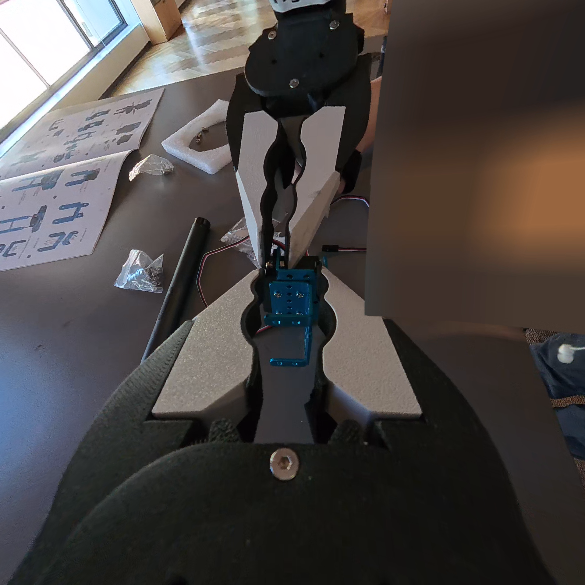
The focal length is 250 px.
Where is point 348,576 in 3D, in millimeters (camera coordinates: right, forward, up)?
(9, 38, -43)

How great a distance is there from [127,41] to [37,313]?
6091 millimetres

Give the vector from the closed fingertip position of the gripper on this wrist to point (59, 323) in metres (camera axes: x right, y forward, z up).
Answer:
(-0.225, 0.085, -0.044)

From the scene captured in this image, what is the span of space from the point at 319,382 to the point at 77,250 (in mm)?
345

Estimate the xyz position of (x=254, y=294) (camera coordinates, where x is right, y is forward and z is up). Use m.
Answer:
(-0.017, 0.110, -0.001)

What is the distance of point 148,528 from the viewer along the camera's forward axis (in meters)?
0.04

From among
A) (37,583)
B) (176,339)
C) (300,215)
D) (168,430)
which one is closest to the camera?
(37,583)

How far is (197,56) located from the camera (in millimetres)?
3754

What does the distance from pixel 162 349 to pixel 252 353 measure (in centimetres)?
3.0

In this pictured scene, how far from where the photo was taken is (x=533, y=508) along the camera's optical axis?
11.9 cm

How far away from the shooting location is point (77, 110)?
52.4 cm

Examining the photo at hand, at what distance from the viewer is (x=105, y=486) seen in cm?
5.1

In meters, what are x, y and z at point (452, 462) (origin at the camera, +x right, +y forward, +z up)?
(0.035, 0.054, -0.037)

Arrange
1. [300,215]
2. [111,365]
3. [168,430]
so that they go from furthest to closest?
[111,365] → [300,215] → [168,430]

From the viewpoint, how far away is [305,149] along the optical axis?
149 millimetres

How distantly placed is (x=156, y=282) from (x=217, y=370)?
194mm

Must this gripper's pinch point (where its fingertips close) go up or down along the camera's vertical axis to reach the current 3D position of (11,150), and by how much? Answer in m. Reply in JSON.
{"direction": "up", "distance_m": 0.266}

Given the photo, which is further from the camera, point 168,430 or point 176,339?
point 176,339

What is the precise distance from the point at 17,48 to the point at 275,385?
5.06 m

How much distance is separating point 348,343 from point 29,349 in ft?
1.00

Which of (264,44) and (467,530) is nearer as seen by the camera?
(467,530)

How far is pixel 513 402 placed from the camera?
0.14 meters

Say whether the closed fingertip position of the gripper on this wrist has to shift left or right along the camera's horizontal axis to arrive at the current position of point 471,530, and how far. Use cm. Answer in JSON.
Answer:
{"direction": "right", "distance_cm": 3.1}

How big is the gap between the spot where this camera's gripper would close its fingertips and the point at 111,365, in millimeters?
175

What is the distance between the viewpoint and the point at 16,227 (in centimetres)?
33.0

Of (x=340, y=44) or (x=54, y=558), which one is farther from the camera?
(x=340, y=44)

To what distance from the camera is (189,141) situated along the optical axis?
14.06 inches
